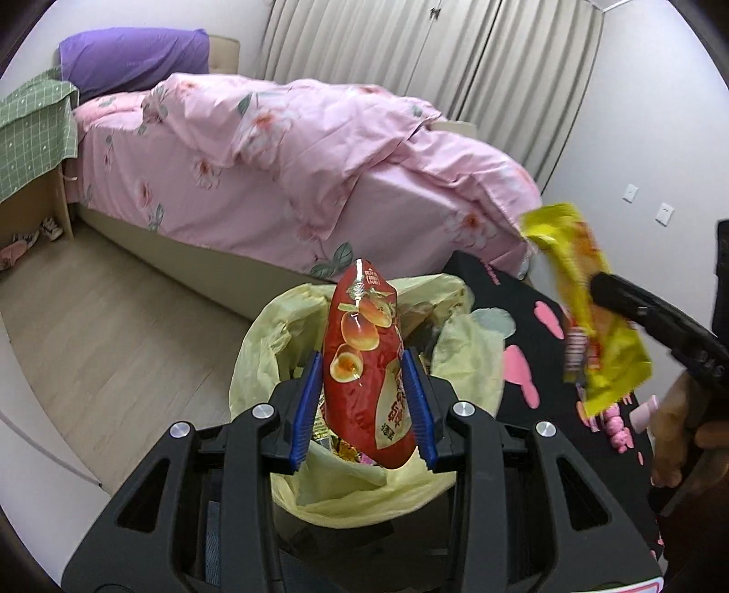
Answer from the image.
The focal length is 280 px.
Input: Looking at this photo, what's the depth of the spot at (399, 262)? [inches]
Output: 22.4
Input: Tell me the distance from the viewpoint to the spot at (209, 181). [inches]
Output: 22.2
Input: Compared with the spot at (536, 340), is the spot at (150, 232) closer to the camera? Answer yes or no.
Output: No
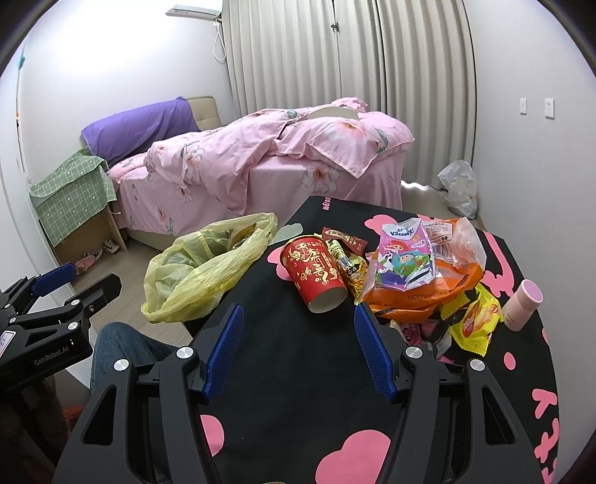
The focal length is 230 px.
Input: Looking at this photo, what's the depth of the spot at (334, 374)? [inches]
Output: 8.4
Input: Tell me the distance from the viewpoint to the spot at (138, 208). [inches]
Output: 46.0
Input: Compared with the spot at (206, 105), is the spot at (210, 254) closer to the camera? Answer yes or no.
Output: Yes
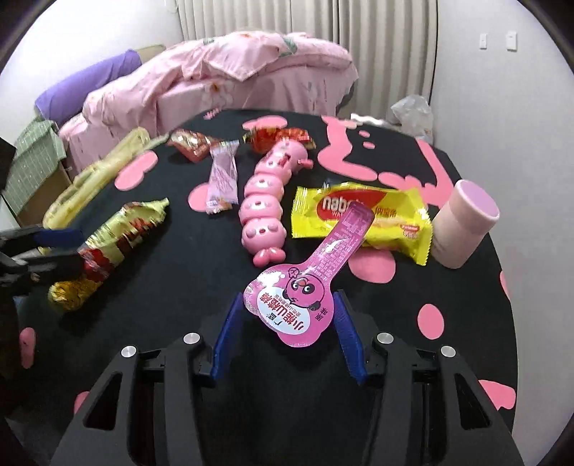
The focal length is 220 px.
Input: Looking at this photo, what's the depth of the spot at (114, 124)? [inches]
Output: 19.1
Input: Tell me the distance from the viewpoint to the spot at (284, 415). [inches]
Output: 3.8
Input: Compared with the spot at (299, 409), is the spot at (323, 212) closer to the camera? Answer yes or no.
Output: No
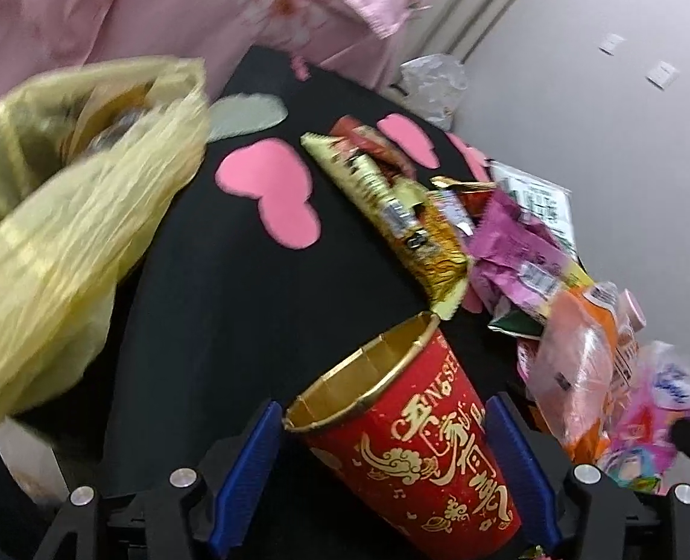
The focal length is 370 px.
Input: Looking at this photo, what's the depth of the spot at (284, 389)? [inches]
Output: 5.8
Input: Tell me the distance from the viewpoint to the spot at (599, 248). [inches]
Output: 32.6
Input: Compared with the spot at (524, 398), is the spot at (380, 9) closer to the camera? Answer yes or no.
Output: No
